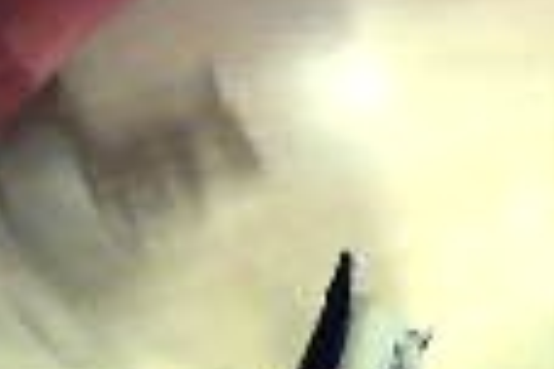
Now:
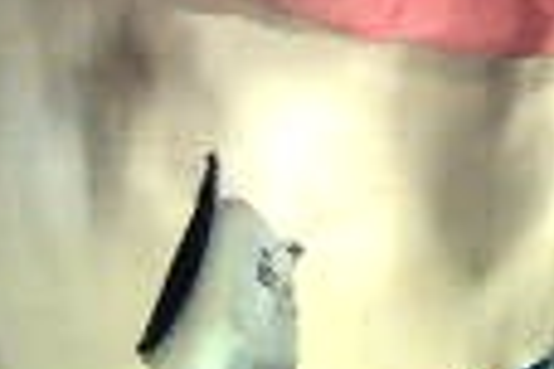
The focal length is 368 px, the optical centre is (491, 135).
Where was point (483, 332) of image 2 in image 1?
out of view
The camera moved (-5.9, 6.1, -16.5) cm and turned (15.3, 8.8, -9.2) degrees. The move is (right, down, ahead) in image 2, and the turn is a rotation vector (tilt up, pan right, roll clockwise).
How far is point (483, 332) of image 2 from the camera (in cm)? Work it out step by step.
Same point in image 1: out of view, so can't triangulate
Depth ≈ 32.0 cm
